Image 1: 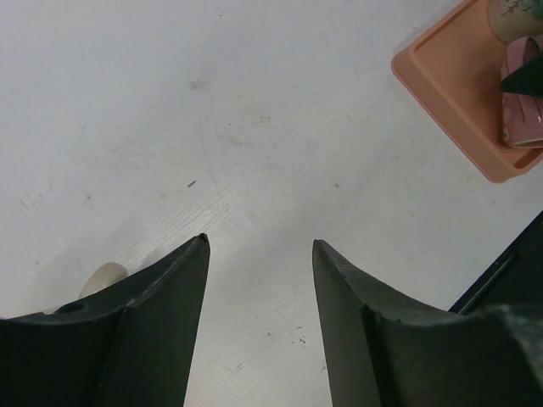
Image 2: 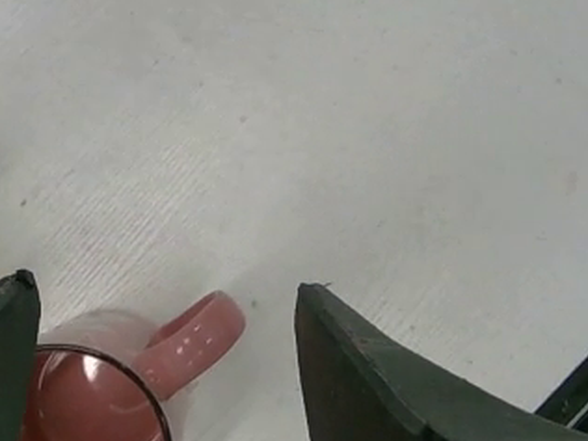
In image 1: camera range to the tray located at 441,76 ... 0.447 m
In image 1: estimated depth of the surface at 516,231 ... 0.455 m
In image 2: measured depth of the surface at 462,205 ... 0.394 m
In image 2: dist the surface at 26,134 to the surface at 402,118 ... 0.198 m
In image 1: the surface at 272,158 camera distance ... 0.429 m
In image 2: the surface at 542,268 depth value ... 0.397 m
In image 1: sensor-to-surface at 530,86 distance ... 0.343 m
